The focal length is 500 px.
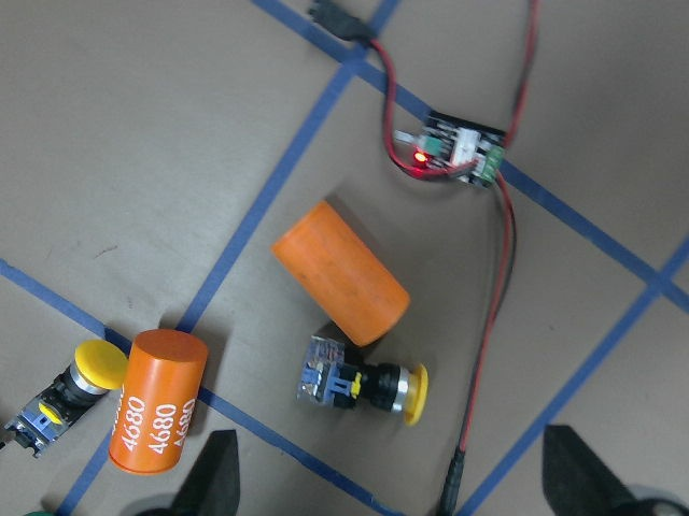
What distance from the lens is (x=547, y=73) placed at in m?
0.303

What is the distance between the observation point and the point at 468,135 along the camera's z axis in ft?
0.986

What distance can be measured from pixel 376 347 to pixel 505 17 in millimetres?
223

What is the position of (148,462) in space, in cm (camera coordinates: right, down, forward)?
(-12.5, 12.7, 31.2)

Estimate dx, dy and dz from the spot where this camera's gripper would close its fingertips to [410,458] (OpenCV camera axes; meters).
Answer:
(0.033, 0.084, 0.196)

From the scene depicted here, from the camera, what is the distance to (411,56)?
30.4 cm

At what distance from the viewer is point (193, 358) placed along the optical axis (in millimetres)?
311

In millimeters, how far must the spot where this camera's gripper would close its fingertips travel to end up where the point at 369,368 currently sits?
162

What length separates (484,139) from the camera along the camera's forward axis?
301 mm

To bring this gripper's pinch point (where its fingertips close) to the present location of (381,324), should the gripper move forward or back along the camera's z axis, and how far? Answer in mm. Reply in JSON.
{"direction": "forward", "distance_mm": 132}

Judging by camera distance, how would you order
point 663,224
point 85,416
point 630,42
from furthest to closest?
point 85,416, point 663,224, point 630,42

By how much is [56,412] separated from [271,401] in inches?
5.36

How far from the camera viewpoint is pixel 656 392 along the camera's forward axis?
34.2 centimetres

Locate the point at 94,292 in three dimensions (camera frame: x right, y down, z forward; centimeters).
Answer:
(-17.1, 2.2, 33.7)

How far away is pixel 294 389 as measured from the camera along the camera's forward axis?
349mm

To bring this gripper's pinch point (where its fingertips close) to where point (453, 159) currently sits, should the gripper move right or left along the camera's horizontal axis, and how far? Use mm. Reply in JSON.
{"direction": "right", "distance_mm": 52}

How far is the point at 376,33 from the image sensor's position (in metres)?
0.301

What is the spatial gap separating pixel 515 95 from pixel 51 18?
28.7cm

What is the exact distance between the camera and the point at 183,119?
31.3 centimetres

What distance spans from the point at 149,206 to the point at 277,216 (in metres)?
0.083

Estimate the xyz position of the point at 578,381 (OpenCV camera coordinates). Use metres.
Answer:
(0.158, 0.083, 0.342)

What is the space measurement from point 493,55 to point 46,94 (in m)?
0.277

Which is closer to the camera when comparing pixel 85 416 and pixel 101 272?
pixel 101 272

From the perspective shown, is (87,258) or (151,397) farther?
(87,258)

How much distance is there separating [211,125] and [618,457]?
0.359 meters

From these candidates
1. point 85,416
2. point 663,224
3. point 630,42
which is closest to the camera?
point 630,42

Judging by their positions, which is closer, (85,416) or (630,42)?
(630,42)
